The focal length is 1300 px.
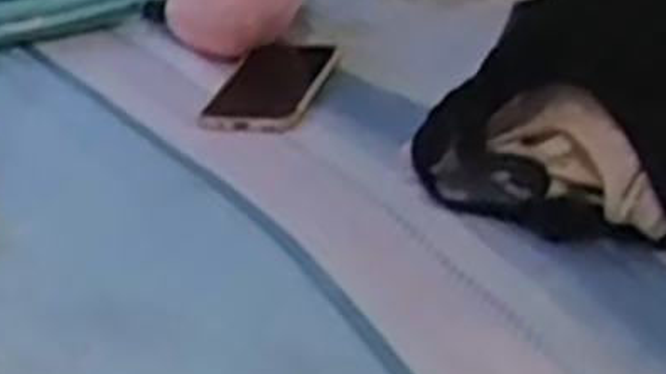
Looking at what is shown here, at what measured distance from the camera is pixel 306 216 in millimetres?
843

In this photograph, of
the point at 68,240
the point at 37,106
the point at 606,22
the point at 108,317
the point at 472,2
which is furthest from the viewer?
the point at 472,2

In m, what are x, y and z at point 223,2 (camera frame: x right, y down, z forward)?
(-0.089, -0.149, 1.059)

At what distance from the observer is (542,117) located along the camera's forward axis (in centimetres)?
83.0

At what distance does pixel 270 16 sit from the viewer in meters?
1.071

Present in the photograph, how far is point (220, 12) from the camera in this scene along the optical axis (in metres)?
1.062

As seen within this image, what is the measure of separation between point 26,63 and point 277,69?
0.214 metres

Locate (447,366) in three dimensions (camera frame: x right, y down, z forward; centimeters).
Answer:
(6.2, 9.8, 71.9)

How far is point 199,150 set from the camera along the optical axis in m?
0.930

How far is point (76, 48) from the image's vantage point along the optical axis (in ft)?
3.652

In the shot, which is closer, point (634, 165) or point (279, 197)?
point (634, 165)

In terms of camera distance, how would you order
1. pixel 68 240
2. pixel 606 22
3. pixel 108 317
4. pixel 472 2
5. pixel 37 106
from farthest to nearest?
pixel 472 2, pixel 37 106, pixel 606 22, pixel 68 240, pixel 108 317

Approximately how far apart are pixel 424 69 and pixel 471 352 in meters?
0.479

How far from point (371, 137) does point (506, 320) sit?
0.227 metres

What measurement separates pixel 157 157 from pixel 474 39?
12.69 inches

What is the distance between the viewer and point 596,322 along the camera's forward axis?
0.716 meters

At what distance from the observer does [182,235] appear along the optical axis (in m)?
0.814

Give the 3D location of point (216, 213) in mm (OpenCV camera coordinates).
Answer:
(-76, 17, 853)

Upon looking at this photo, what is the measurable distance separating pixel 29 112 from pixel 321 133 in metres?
0.236

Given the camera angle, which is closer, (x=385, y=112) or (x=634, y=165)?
(x=634, y=165)

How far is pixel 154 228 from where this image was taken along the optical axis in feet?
2.707

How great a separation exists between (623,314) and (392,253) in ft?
0.476
